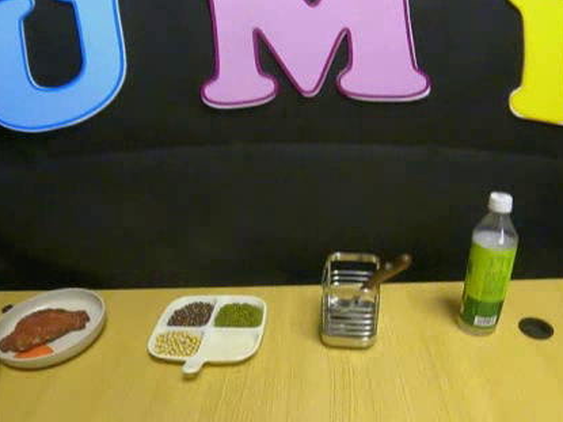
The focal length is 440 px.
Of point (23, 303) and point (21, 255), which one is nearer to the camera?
point (23, 303)

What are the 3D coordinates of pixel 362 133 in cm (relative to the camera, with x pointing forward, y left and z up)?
(68.2, -12.7, 14.2)

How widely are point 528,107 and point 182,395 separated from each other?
0.734 meters

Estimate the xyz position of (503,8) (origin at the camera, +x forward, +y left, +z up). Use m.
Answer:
(0.598, -0.366, 0.405)

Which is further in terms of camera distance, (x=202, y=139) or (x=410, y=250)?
(x=410, y=250)

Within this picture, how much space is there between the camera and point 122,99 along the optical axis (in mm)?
663

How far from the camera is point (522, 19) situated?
23.67 inches

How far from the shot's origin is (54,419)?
0.425 meters

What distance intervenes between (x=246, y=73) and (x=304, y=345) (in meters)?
0.458

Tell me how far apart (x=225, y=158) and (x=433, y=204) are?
0.350 meters

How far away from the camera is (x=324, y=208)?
0.730 meters

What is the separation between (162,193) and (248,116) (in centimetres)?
20.5

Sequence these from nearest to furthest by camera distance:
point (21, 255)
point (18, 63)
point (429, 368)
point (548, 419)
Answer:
point (548, 419)
point (429, 368)
point (18, 63)
point (21, 255)

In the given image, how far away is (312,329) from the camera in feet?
1.954

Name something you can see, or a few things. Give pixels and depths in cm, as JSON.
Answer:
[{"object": "wooden-handled utensil", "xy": [394, 269], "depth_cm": 47.9}, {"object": "green-labelled bottle", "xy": [489, 266], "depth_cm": 51.6}]

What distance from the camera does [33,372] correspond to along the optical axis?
20.44 inches

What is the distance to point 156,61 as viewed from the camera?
25.24 inches

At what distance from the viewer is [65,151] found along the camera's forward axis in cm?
69.6
